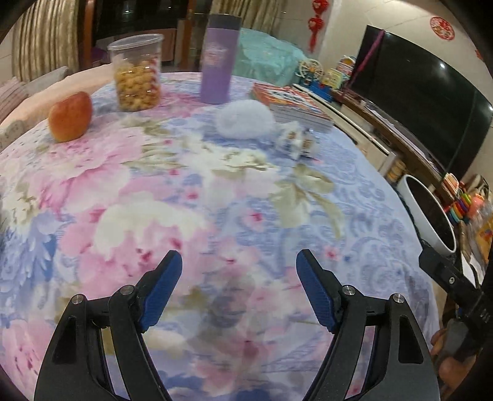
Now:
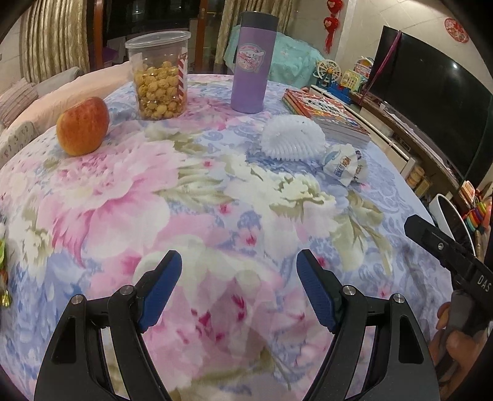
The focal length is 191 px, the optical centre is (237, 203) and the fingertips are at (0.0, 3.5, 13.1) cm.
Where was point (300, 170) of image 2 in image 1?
[250, 146]
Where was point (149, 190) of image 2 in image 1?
[119, 162]
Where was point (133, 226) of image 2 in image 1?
[102, 187]
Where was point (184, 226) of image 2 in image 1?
[140, 185]
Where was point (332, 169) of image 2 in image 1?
[281, 144]
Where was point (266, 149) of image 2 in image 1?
[220, 129]
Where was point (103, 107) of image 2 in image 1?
[89, 100]
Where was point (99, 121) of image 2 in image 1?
[84, 111]
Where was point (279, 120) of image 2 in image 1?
[232, 105]
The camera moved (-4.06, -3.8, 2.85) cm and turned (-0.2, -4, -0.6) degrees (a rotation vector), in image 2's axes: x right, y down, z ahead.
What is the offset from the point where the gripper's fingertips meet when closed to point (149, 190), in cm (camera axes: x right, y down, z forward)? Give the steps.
Same point in image 1: (119, 162)
Lens distortion: too large to triangulate
Depth by eye ≈ 17.1 cm
Right of the camera ≈ -8.4 cm
Down from the camera ≈ -1.2 cm
Offset = (right, down, depth) - fingertips = (-8.4, -1.2, 17.1) - (0.0, 3.5, 13.1) = (-8.4, -4.7, 4.0) cm
Between the fingers? no
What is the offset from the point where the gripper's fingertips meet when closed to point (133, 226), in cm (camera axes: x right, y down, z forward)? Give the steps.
Same point in image 1: (102, 187)
Lens distortion: too large to triangulate
Depth by eye ≈ 14.5 cm
Right of the camera ≈ -8.8 cm
Down from the camera ≈ 2.0 cm
Offset = (right, down, depth) - fingertips = (-8.8, 2.0, 14.5) - (0.0, 3.5, 13.1) = (-8.8, -1.5, 1.4) cm
Between the fingers? no
